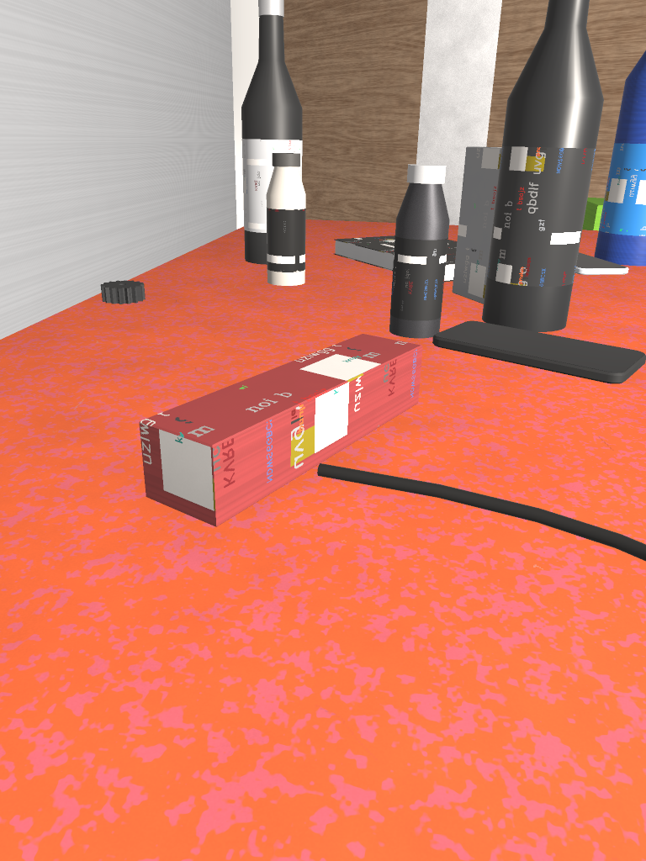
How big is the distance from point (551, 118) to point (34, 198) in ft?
1.599

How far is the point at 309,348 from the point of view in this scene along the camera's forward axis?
534 mm

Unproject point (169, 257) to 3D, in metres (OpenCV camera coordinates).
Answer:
(-0.238, -0.268, 1.046)

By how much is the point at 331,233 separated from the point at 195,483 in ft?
3.196

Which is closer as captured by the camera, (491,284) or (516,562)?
(516,562)

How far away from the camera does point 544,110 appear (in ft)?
1.734

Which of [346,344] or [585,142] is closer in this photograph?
[346,344]

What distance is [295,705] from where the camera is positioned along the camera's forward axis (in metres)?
0.198

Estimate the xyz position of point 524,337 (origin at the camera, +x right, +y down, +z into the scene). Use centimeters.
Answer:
(16.3, -7.5, 54.7)

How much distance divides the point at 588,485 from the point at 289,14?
5.627 metres

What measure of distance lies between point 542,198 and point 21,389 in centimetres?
42.5

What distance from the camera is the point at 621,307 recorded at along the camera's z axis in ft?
2.276

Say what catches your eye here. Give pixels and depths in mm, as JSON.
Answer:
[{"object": "phone", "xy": [542, 351], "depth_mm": 513}]

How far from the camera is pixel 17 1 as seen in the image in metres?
0.620

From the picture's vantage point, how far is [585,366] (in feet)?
1.575

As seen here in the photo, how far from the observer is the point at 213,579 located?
0.254m

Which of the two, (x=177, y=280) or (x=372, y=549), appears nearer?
(x=372, y=549)

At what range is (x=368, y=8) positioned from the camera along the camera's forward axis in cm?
439.6
